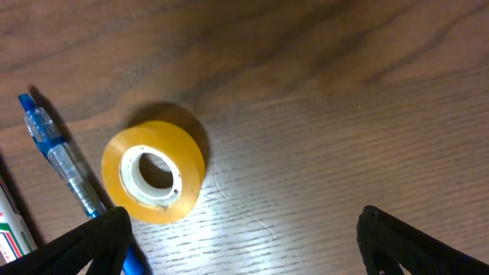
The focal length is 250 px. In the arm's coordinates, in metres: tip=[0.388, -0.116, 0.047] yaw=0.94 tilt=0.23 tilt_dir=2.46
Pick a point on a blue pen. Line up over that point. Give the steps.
Blue pen: at (51, 143)
Going straight down, the gripper lands at: (241, 174)
Gap right in the image ≈ -0.108 m
Gap up in the image ≈ 0.020 m
Image right, in the arm's axes = (cos(yaw), sin(yaw)) = (cos(0.94), sin(0.94)) = (0.590, 0.808)
Image up, in the arm's axes = (-sin(yaw), cos(yaw)) = (-0.808, 0.590)
Move = gap right * image right + gap up * image up = -0.108 * (0.590, 0.808) + 0.020 * (-0.808, 0.590) = (-0.080, -0.075) m
Goal = tip + move = (0.388, -0.116) + (-0.080, -0.075) = (0.308, -0.191) m
Length of the move = sqrt((-0.080)^2 + (-0.075)^2) = 0.110 m
Lined up before the move (within 0.02 m)? 0.110 >= 0.02, so no
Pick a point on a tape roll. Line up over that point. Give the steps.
Tape roll: at (158, 205)
Going straight down, the gripper lands at: (241, 174)
Gap right in the image ≈ -0.046 m
Gap up in the image ≈ -0.013 m
Image right, in the arm's axes = (cos(yaw), sin(yaw)) = (cos(0.94), sin(0.94)) = (0.590, 0.808)
Image up, in the arm's axes = (-sin(yaw), cos(yaw)) = (-0.808, 0.590)
Move = gap right * image right + gap up * image up = -0.046 * (0.590, 0.808) + (-0.013) * (-0.808, 0.590) = (-0.017, -0.045) m
Goal = tip + move = (0.388, -0.116) + (-0.017, -0.045) = (0.371, -0.161) m
Length of the move = sqrt((-0.017)^2 + (-0.045)^2) = 0.048 m
Lined up before the move (within 0.02 m)? 0.048 >= 0.02, so no
